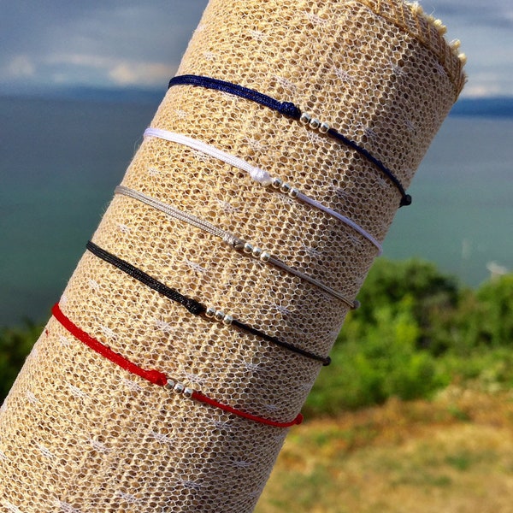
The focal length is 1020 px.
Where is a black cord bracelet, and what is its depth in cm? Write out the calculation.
Pixel: (195, 303)
Edges: (85, 245), (328, 363)
Span in the image = √((328 - 85)² + (363 - 245)²) = 270 px
True span ≈ 6.2 cm
Depth = focal length × true span / span in the image = 1020 × 6.2 / 270 = 23.4 cm
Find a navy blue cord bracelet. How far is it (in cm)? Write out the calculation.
Pixel: (291, 114)
Edges: (172, 78), (409, 196)
Span in the image = √((409 - 172)² + (196 - 78)²) = 265 px
True span ≈ 6.1 cm
Depth = focal length × true span / span in the image = 1020 × 6.1 / 265 = 23.5 cm
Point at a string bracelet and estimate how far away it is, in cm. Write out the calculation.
Pixel: (159, 374)
Edges: (51, 311), (299, 422)
Span in the image = √((299 - 51)² + (422 - 311)²) = 272 px
True span ≈ 6.2 cm
Depth = focal length × true span / span in the image = 1020 × 6.2 / 272 = 23.2 cm
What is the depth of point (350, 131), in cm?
23.7
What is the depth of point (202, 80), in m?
0.24
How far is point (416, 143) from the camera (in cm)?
25.1
